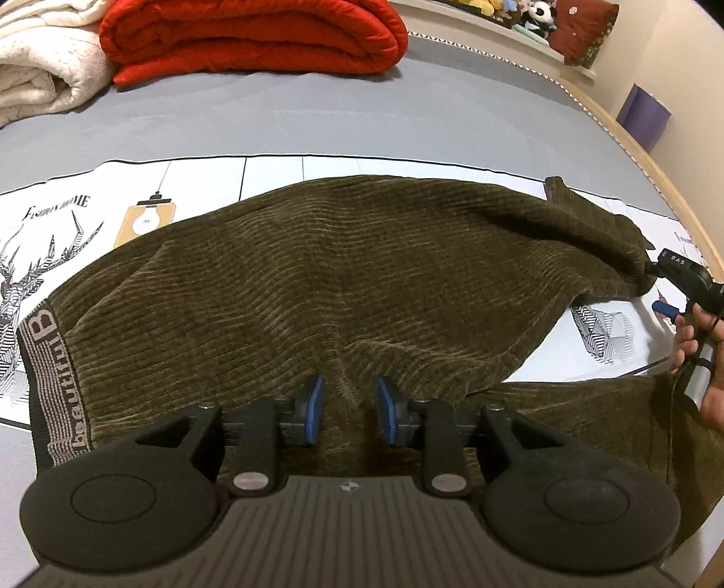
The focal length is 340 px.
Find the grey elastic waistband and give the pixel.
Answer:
(54, 385)

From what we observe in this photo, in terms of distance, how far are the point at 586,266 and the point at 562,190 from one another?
178mm

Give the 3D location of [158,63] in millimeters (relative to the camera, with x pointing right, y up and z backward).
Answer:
(-365, 446, -432)

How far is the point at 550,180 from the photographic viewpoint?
1.422 ft

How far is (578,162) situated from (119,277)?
78.8 cm

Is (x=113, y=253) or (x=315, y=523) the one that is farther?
(x=113, y=253)

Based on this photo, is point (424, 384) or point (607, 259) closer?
point (424, 384)

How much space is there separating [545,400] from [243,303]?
24.6 cm

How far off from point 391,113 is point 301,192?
275 mm

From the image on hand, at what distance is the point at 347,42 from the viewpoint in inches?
18.50

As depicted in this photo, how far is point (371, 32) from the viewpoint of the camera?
445 mm

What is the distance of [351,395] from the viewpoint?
7.96 inches

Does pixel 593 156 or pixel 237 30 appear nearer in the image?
pixel 237 30

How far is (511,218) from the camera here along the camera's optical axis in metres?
0.34

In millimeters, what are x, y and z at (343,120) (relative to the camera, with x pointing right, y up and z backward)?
(-13, 260, -437)

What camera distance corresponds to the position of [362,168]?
38.0 centimetres

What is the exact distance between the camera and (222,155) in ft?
1.17

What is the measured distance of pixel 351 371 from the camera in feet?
0.72
